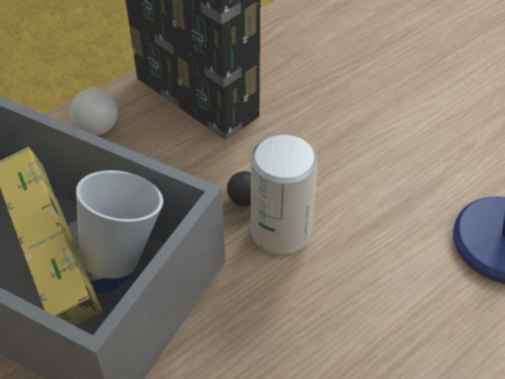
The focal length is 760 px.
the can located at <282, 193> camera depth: 0.737 m
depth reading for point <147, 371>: 0.722 m
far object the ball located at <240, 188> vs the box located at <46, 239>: the ball
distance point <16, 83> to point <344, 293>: 1.456 m
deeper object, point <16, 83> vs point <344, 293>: point <16, 83>
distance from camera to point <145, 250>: 0.816 m
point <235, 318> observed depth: 0.764 m
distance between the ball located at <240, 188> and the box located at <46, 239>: 0.221 m
